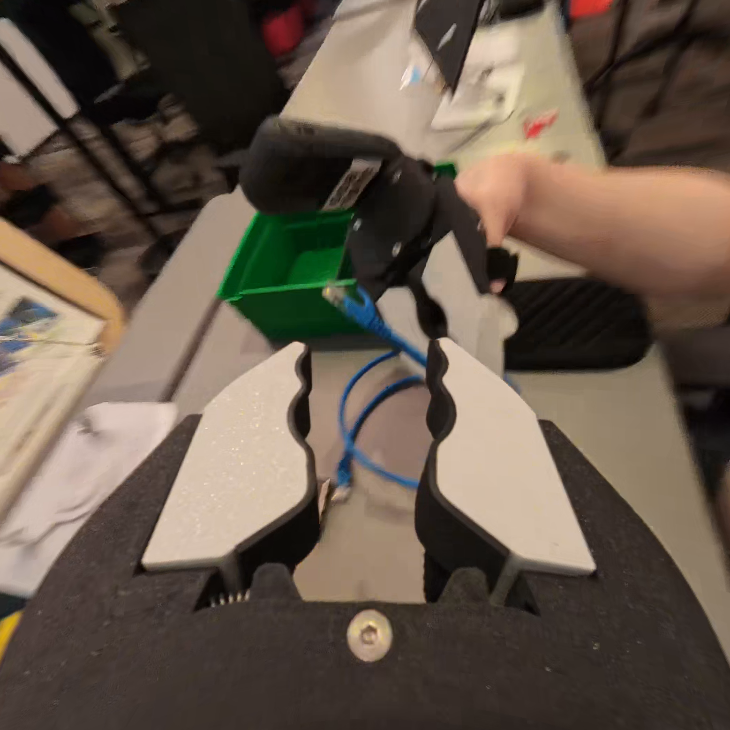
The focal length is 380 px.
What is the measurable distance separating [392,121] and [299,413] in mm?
1006

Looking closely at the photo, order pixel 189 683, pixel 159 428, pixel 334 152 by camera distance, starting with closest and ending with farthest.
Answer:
pixel 189 683 → pixel 334 152 → pixel 159 428

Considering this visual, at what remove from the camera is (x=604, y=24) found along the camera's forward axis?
240.9 cm

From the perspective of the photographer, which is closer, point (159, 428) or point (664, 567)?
point (664, 567)

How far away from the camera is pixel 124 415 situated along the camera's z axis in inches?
20.46

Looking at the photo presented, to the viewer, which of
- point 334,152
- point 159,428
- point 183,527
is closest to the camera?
point 183,527

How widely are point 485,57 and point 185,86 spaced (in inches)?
35.52

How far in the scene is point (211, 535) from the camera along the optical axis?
0.065 m

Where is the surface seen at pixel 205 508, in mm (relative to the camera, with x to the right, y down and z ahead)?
(-30, 27, 70)

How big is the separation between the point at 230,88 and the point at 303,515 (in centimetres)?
163.8

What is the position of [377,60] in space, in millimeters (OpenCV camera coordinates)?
(36, -927, 1166)

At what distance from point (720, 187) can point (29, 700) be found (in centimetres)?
45.0

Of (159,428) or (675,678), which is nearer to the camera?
(675,678)

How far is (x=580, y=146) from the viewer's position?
2.002ft

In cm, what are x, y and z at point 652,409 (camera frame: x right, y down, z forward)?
(27.0, 4.2, 34.8)

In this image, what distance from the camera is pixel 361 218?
249mm

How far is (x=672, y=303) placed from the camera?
45.71 inches

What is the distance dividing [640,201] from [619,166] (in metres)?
1.768

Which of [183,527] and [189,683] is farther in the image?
[183,527]

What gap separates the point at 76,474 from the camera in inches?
18.48

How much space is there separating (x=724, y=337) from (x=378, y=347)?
0.441m

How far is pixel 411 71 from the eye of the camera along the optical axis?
3.432ft

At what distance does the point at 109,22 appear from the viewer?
263.5 centimetres
